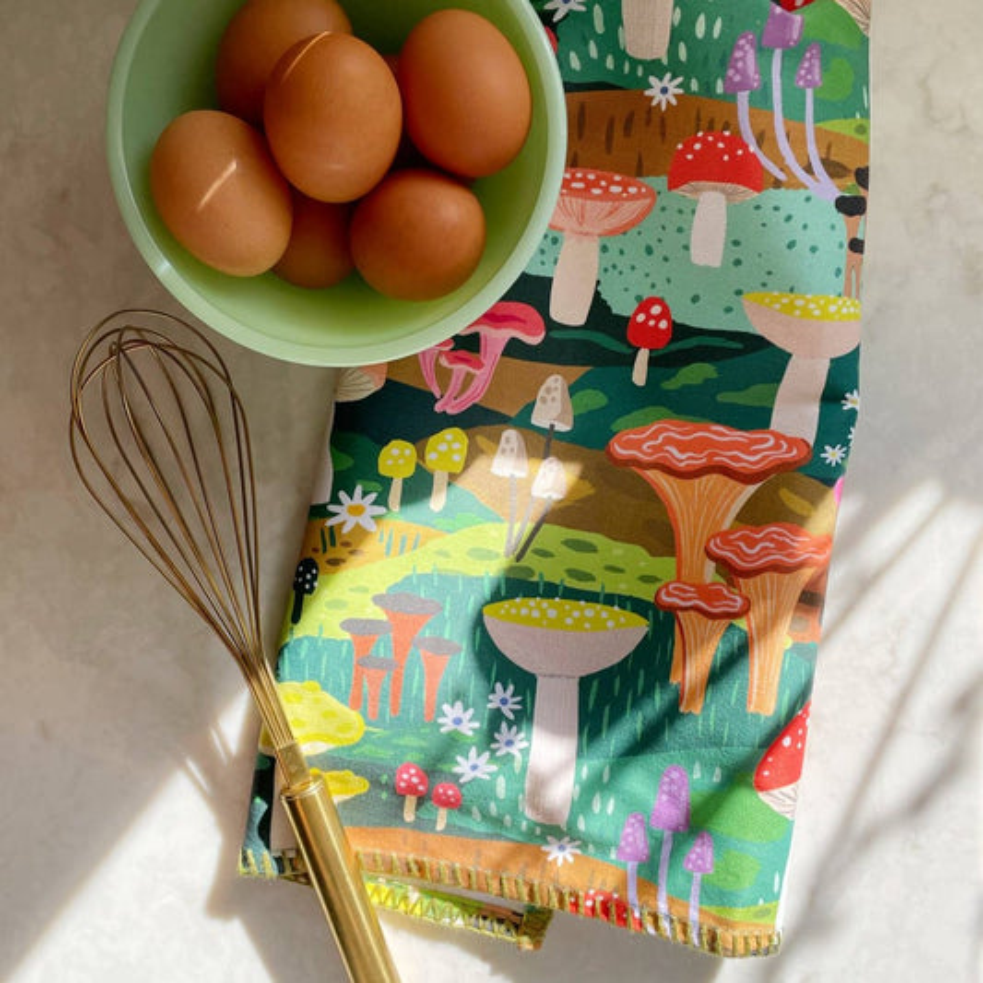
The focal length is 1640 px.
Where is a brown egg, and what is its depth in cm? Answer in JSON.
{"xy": [332, 117], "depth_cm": 53.7}
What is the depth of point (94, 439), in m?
0.672
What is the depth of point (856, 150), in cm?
64.4
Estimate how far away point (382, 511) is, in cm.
65.0
